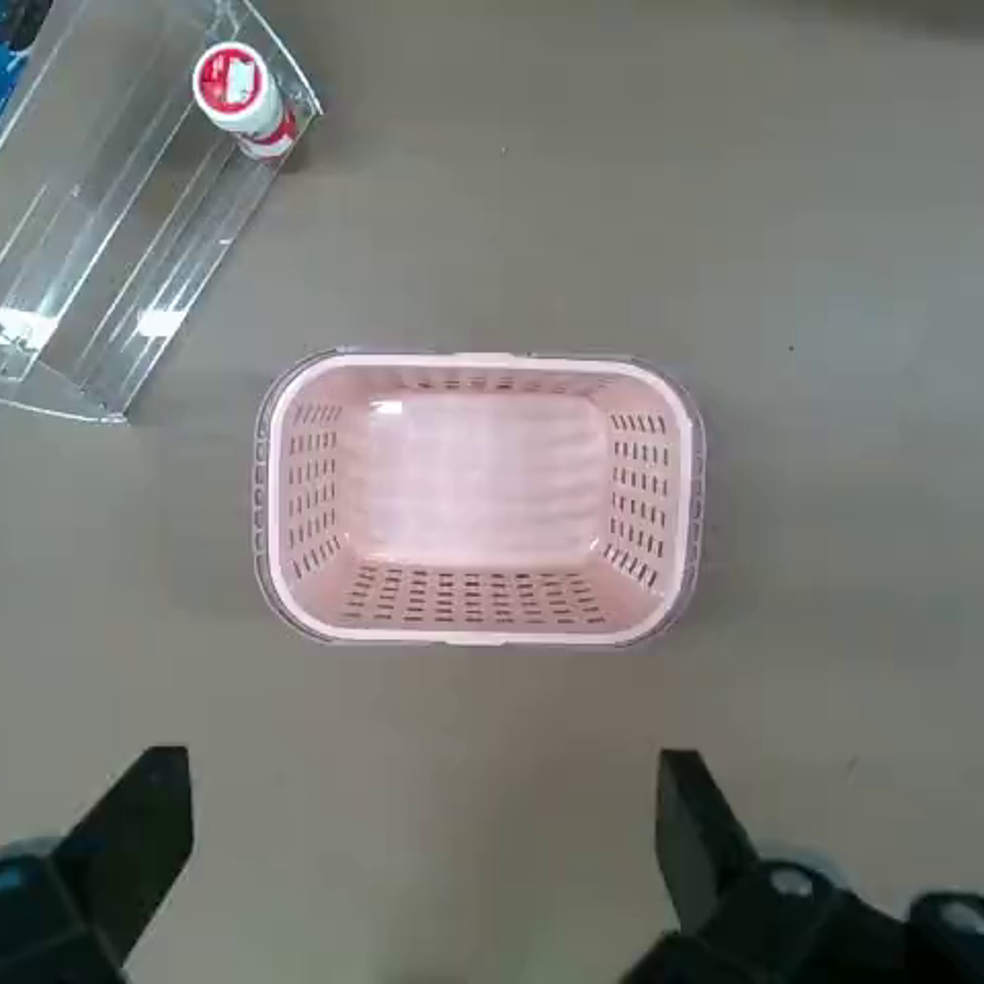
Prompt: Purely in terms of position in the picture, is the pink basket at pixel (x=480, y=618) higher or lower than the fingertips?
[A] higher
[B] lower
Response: A

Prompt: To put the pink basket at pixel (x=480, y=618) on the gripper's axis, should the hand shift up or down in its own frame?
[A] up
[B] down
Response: B

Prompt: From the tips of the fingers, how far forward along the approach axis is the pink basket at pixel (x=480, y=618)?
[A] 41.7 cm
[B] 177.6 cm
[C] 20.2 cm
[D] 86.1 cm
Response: A

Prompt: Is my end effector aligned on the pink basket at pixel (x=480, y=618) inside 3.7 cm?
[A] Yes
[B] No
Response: B

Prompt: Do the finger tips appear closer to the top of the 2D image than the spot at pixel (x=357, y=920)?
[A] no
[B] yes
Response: B

